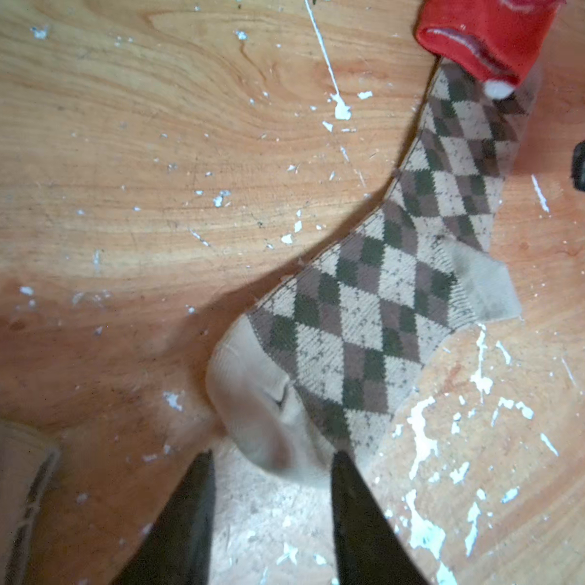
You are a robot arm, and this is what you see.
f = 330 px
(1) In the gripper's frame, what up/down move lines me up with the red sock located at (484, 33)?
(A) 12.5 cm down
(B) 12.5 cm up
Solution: (B)
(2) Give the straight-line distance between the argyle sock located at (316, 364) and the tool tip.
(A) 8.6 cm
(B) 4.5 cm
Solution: (B)
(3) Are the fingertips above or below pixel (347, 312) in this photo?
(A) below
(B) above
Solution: (A)
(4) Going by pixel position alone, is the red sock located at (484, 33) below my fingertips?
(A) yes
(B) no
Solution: (B)
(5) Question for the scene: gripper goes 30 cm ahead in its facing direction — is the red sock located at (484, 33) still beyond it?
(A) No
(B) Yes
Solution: (A)
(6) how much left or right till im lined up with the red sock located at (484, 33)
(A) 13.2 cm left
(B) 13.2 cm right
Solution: (B)
